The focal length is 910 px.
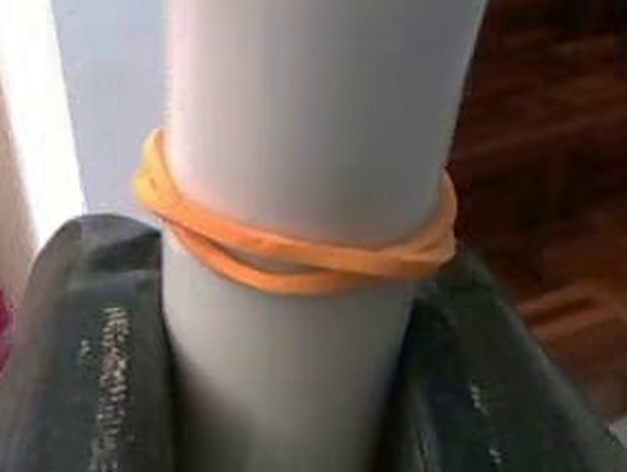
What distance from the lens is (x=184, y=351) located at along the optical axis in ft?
0.232

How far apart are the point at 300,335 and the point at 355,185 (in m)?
0.012

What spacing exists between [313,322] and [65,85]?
589 millimetres

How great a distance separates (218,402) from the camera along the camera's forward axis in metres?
0.072

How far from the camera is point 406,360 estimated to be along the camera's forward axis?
0.255 ft

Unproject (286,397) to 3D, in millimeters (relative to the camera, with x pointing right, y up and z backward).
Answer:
(-2, -12, -71)

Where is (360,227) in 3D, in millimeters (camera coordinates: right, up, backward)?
(3, 1, -64)

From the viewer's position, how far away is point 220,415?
7.2 centimetres

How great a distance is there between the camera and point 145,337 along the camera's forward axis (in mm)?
70

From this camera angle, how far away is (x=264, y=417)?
0.072 m

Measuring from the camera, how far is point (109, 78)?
2.061ft

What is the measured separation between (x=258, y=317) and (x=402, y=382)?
0.058 feet

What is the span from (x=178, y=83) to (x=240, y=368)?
0.022 metres

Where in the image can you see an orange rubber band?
(295,249)

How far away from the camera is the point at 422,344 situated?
77 millimetres
